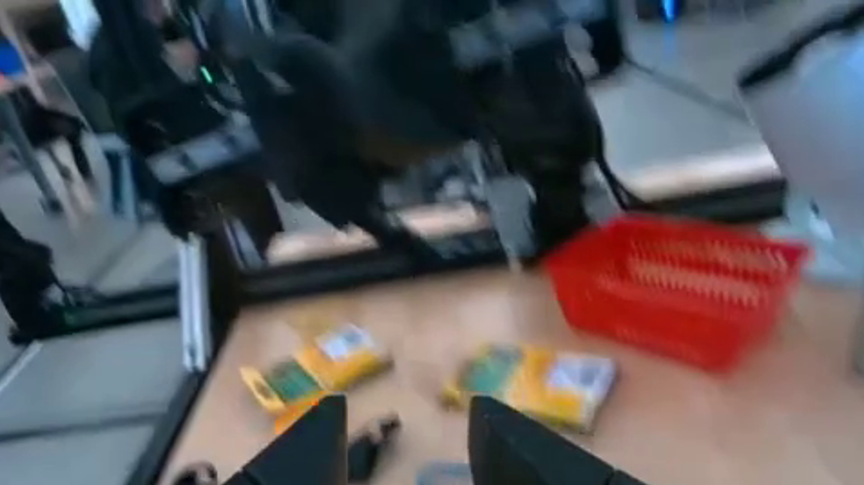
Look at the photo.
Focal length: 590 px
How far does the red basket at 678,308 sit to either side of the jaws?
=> The TCP must translate sideways to align with the red basket at 678,308, by 20.3 cm to the right.
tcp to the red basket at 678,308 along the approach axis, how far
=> Looking down the gripper's axis, the fingertips are behind the red basket at 678,308 by 27.6 cm.
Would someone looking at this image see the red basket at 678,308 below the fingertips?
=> No.
